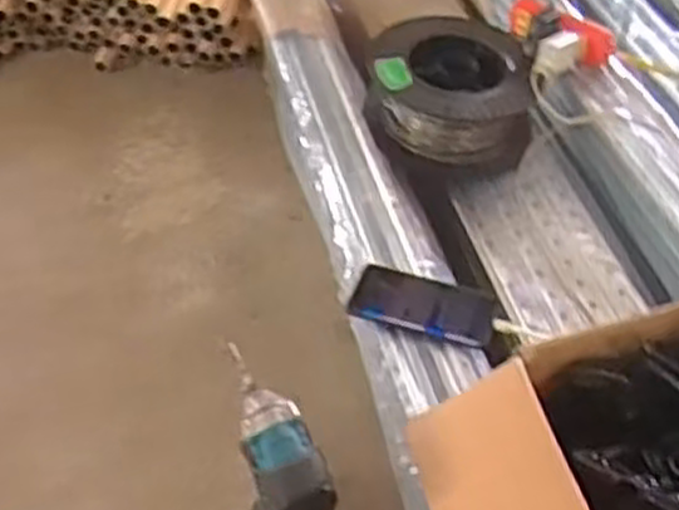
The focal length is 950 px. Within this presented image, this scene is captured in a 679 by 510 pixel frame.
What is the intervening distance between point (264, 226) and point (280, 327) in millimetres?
195

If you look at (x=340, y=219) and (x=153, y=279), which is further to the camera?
(x=153, y=279)

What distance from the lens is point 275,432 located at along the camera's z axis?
0.87 m

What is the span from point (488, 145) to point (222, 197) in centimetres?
40.6

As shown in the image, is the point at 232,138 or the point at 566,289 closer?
the point at 566,289

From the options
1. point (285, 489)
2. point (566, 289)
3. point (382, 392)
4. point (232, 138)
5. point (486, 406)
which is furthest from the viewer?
point (232, 138)

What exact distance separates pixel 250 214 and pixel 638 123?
1.858 feet

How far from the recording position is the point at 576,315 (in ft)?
3.66

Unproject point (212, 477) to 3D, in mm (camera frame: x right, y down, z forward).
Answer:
(-143, 252, 1114)

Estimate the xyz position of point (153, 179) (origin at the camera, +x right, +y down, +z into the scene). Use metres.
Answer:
(-0.285, -0.118, 1.479)

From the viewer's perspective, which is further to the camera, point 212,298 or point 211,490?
point 212,298

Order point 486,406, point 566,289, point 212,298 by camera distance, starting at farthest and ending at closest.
point 212,298 → point 566,289 → point 486,406

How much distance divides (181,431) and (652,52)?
0.89m

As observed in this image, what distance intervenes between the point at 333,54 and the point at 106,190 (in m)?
0.41

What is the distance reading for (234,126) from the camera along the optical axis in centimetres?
152.2

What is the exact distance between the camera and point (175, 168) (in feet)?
4.88

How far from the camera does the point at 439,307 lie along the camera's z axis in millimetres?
1044

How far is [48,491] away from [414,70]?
675 mm

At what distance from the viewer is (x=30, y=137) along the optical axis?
1.55 metres

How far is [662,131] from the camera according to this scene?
1.20 m

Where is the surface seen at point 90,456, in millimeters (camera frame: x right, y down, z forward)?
(-287, 232, 1141)

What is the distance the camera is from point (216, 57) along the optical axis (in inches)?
62.25

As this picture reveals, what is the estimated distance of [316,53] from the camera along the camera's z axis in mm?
1373
